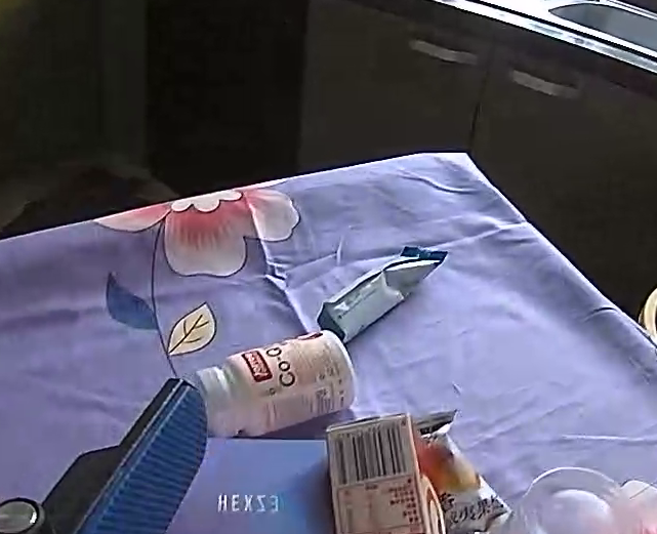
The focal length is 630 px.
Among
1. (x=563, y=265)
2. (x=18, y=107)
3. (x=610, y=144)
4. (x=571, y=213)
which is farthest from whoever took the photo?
(x=18, y=107)

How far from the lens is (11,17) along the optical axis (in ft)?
4.916

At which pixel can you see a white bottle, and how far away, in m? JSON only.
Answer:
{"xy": [282, 368], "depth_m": 0.336}

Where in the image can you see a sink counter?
[651, 40]

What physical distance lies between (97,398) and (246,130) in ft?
3.719

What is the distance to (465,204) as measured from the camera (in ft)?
1.798

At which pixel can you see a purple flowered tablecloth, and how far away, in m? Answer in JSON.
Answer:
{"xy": [15, 326], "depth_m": 0.399}

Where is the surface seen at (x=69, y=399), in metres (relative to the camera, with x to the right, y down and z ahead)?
(-0.162, 0.082, 0.361)

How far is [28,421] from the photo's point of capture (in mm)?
342

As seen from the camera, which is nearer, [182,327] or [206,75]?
[182,327]

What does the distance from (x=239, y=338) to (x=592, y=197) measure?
69.4 centimetres

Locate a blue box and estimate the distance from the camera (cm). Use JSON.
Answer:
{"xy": [251, 518], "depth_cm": 25.0}

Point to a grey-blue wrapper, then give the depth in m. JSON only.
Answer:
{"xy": [379, 290], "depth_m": 0.438}

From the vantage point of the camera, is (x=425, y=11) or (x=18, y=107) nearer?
(x=425, y=11)

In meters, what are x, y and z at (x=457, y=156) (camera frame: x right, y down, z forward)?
(0.125, -0.108, 0.600)

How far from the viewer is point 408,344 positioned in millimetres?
421

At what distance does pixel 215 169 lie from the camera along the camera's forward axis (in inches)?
62.03

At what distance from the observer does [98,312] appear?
1.390 ft

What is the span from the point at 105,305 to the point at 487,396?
0.875 feet

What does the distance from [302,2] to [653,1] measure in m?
0.769

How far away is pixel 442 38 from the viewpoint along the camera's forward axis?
97.3 cm

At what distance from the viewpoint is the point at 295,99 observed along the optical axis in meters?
1.273
